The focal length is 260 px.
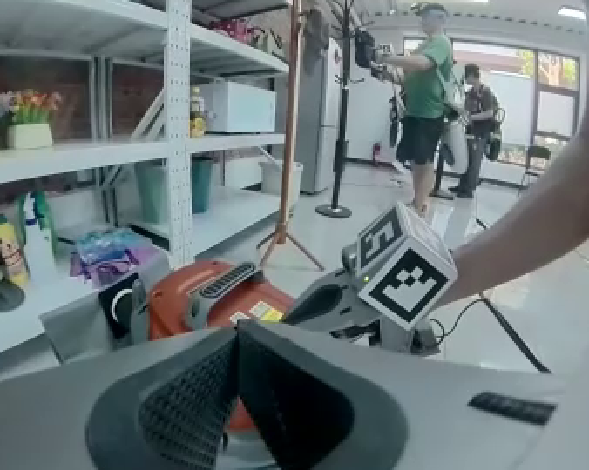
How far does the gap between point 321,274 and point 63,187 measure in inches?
52.35

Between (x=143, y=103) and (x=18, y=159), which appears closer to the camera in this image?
(x=18, y=159)

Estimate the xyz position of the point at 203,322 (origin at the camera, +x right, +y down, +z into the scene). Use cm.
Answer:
(-10.9, 11.1, 30.7)

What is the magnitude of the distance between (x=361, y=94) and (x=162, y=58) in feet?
14.756

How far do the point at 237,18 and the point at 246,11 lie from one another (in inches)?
5.54

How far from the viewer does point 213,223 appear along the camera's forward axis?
1.300 metres

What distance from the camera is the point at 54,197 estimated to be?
0.899 metres

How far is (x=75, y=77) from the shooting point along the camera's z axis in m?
0.824

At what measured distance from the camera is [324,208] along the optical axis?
7.328 ft

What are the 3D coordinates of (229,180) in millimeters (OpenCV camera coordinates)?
(-540, -458, 2117)

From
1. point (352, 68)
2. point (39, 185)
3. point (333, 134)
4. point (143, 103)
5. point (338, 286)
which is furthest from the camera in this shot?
point (352, 68)

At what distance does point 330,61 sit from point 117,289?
2.521m

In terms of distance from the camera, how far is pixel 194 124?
3.170 feet

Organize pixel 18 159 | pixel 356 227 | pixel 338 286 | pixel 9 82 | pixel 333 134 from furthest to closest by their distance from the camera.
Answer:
pixel 333 134
pixel 356 227
pixel 9 82
pixel 18 159
pixel 338 286

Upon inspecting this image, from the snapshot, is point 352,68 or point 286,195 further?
point 352,68

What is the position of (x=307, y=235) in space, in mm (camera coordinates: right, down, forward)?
(84, 6, 1699)

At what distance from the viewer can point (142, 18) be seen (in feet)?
1.685

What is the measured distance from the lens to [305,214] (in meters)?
2.059

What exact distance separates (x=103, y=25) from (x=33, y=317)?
91.5 centimetres

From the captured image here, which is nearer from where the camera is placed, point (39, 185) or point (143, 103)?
point (39, 185)

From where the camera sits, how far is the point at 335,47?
86.22 inches

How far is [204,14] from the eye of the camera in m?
1.320

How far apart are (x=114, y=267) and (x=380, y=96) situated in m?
5.259
